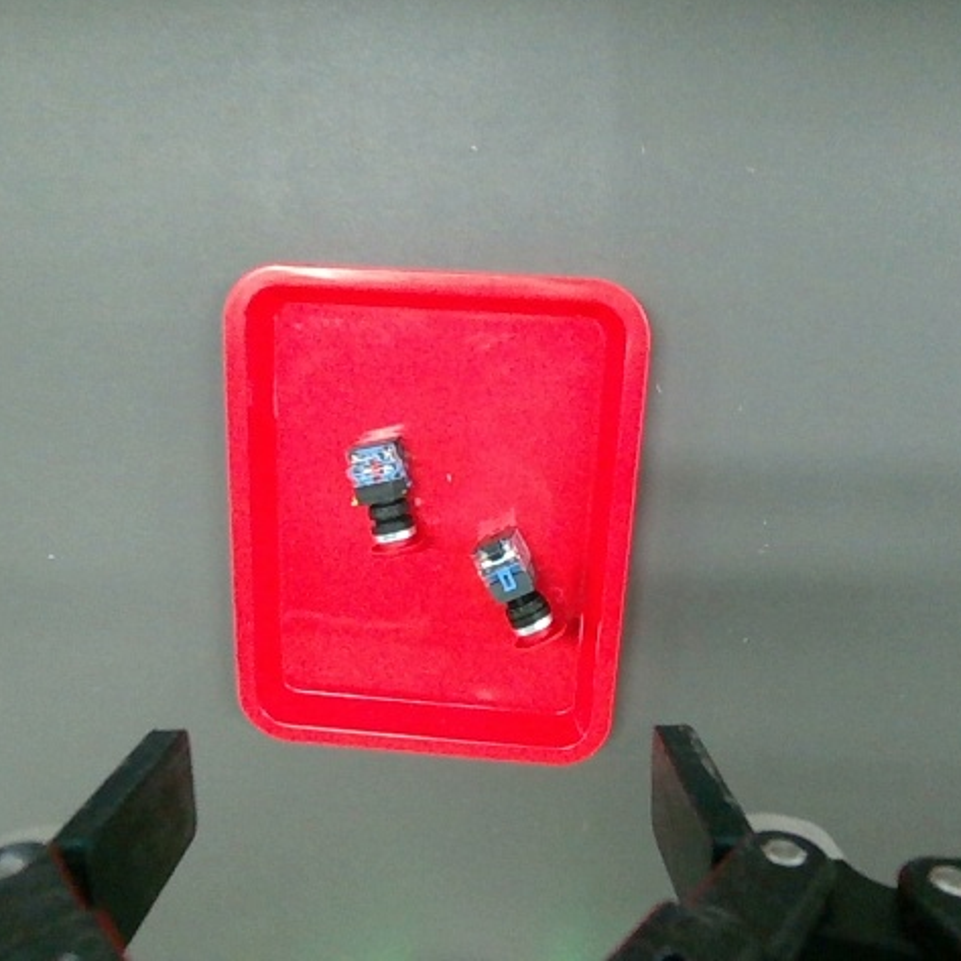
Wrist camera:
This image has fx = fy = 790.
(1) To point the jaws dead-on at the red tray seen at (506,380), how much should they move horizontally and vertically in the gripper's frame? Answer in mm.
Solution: 30 millimeters right, 97 millimeters up
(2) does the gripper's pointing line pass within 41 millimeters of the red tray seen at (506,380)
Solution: no
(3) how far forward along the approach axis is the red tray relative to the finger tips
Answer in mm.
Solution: around 361 millimeters
